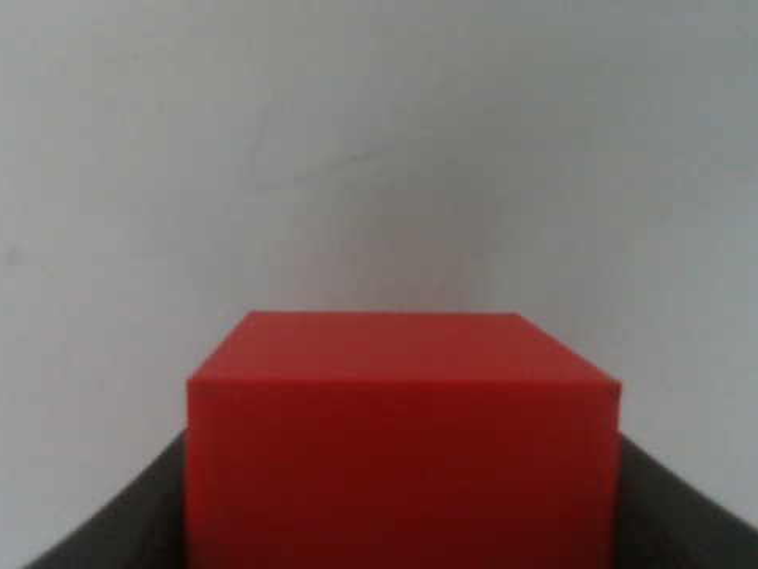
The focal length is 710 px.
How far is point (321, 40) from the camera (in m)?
0.156
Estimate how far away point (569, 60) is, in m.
0.160
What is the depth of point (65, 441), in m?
0.159
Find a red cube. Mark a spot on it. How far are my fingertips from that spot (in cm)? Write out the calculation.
Where the fingertips would meet: at (399, 460), depth ≈ 11.9 cm
Red cube: at (400, 435), depth ≈ 8.7 cm
Forward = object depth − fingertip depth = 8.7 − 11.9 = -3.2 cm
Right of the fingertips ≈ -0.1 cm
Down from the fingertips ≈ -1.1 cm
Straight-line distance = √(forward² + right² + down²) = √((-3.2)² + (-0.1)² + (-1.1)²) = 3.4 cm
